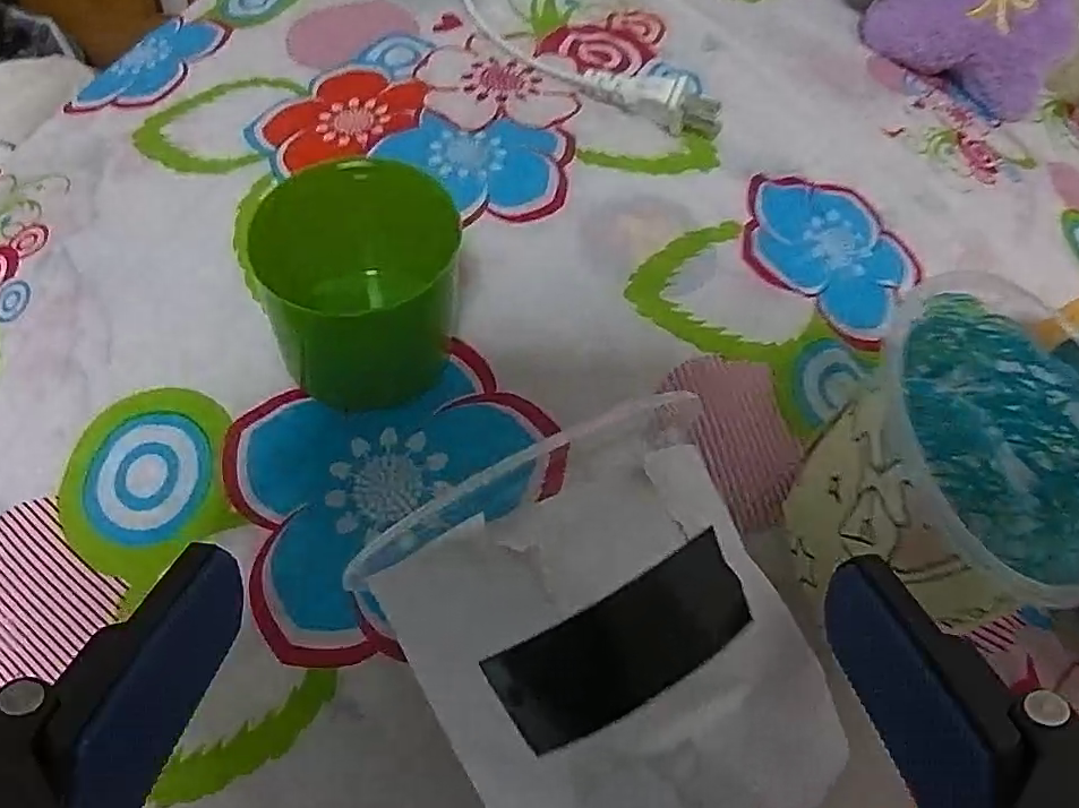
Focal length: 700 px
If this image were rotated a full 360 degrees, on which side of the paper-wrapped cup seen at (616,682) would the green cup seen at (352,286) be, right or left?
left
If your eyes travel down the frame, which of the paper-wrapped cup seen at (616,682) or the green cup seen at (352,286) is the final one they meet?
the paper-wrapped cup
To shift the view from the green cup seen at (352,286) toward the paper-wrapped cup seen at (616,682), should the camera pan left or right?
right
